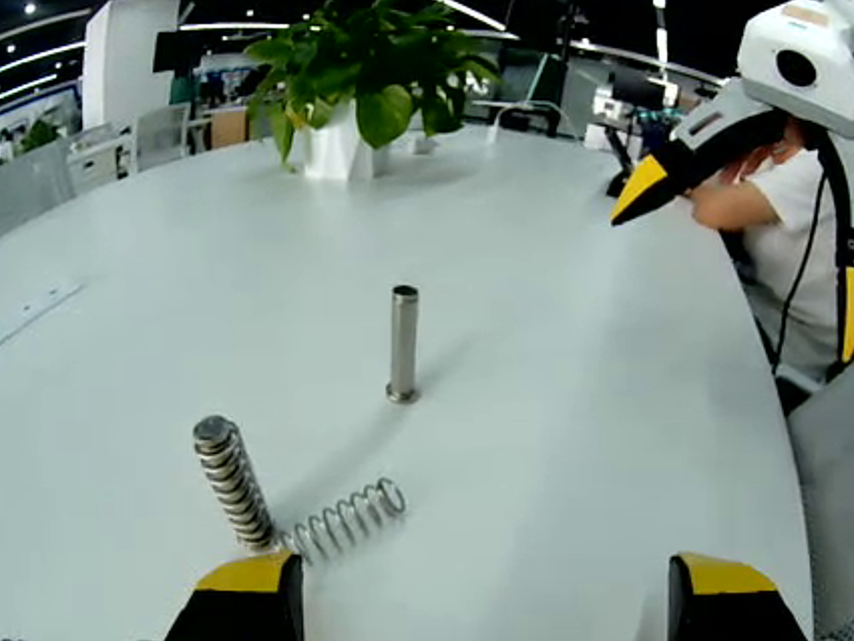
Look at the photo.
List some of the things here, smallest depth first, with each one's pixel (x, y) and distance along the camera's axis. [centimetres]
- metal spring: [218, 441], 10.3 cm
- metal spring: [338, 527], 14.8 cm
- metal pin: [400, 388], 20.5 cm
- gray mesh chair: [159, 135], 188.7 cm
- black monitor: [639, 91], 399.0 cm

